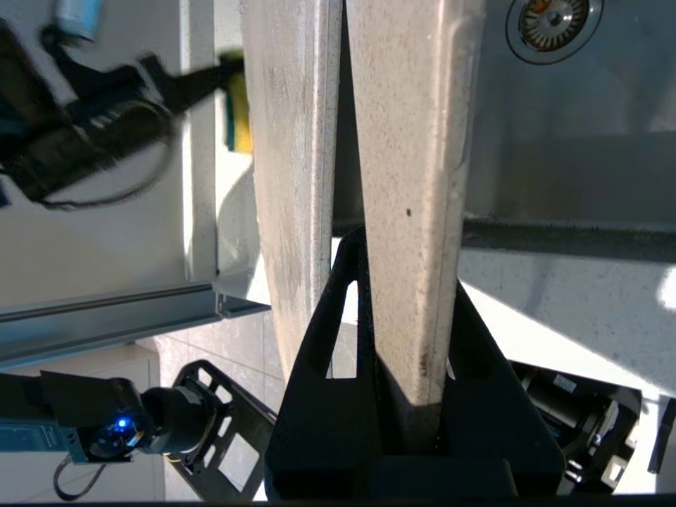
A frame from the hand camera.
point x=8, y=240 depth (from camera)	54.7 centimetres
point x=615, y=132 depth (from camera)	50.7 centimetres
point x=493, y=269 depth (from camera)	40.6 centimetres
point x=94, y=301 depth (from camera)	61.3 centimetres
point x=180, y=279 depth (from camera)	70.5 centimetres
point x=95, y=419 depth (from camera)	46.1 centimetres
lens-to-point x=170, y=317 distance	68.6 centimetres
